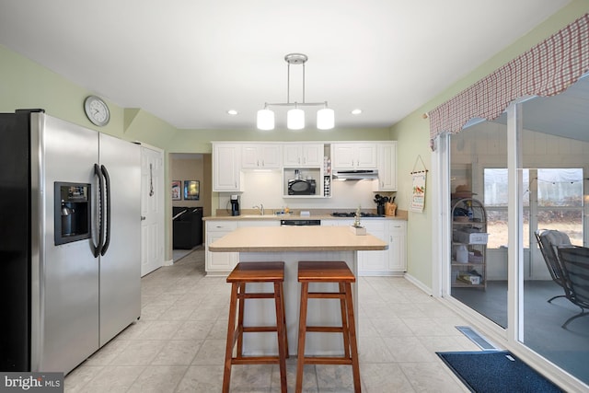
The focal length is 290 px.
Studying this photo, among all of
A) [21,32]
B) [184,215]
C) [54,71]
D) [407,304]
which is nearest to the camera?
[21,32]

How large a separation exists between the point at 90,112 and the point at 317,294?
10.8ft

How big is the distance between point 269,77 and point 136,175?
1605mm

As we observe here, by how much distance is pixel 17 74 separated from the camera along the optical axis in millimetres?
2469

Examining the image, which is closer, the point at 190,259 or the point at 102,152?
the point at 102,152

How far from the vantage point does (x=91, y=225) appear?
87.0 inches

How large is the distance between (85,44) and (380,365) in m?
3.37

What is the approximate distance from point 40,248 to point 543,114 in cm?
356

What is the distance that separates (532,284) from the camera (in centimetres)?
234

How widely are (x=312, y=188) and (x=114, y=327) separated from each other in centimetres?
328

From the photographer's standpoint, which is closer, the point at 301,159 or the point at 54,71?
the point at 54,71

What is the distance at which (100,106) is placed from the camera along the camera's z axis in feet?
11.5

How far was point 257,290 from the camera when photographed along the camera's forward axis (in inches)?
87.1

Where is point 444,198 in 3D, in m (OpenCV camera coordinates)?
(1.77, 0.02, 3.46)

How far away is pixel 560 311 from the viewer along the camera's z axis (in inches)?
87.7

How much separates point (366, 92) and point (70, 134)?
285cm

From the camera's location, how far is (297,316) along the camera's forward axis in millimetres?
2223

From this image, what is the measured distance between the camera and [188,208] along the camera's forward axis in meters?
7.74

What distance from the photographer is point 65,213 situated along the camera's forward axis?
2.00 meters

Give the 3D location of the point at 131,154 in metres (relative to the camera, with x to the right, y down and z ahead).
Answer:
(-1.52, -0.39, 2.73)

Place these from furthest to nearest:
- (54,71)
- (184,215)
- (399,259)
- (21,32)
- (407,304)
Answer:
(184,215) > (399,259) > (407,304) > (54,71) > (21,32)

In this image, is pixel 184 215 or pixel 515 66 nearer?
pixel 515 66

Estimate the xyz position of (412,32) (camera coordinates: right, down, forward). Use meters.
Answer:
(0.87, -1.20, 2.15)
